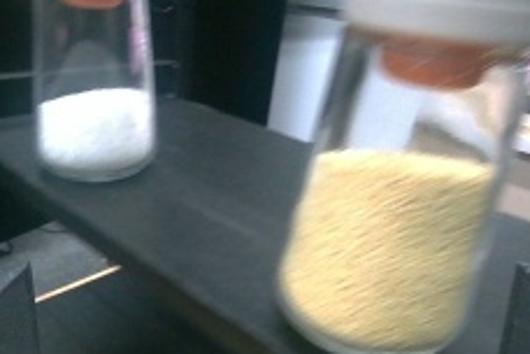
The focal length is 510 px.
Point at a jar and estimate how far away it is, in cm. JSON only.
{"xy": [91, 54], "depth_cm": 26.0}
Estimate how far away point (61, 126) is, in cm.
27.0
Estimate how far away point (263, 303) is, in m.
0.205
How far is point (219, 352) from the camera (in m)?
0.385
